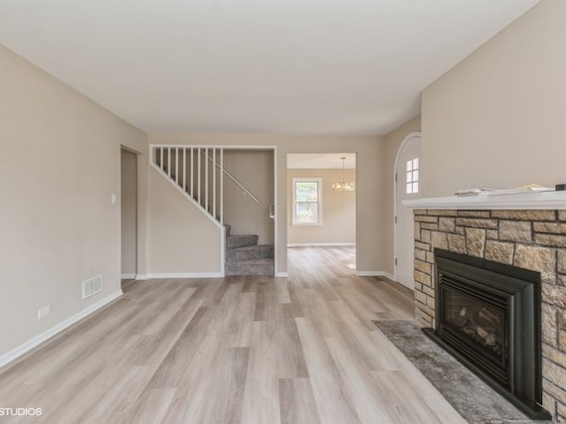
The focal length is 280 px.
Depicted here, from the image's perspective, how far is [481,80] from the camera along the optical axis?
90.5 inches

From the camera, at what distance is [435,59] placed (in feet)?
8.19

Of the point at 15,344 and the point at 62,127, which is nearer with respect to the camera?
the point at 15,344

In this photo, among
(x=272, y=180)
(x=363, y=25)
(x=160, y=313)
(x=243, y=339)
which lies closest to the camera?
(x=363, y=25)

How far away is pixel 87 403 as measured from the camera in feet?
5.77

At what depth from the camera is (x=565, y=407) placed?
1.58 metres

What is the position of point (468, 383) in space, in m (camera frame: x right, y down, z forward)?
(1.28, 1.20, 2.02)

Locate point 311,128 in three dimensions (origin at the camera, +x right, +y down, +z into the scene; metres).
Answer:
(0.46, -1.36, 4.64)

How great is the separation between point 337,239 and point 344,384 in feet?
24.2

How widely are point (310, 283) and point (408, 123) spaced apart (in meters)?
2.89

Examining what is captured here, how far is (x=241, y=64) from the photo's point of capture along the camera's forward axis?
2503 millimetres

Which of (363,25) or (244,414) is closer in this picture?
(244,414)

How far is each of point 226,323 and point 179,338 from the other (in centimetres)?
52

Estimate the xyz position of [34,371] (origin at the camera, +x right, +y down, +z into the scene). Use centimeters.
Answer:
(-188, 121, 209)

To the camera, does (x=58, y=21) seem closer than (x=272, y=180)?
Yes

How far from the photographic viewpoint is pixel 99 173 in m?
3.49

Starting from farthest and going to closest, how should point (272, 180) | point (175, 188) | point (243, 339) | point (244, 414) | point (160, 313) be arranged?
point (272, 180) > point (175, 188) > point (160, 313) > point (243, 339) > point (244, 414)

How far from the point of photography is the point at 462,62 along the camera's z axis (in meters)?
2.52

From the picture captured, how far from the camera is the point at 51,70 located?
2582 mm

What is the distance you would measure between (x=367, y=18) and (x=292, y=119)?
227 cm

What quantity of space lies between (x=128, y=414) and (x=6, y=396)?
0.90m

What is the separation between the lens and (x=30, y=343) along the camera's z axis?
7.92 ft

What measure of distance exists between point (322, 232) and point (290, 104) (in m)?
6.16
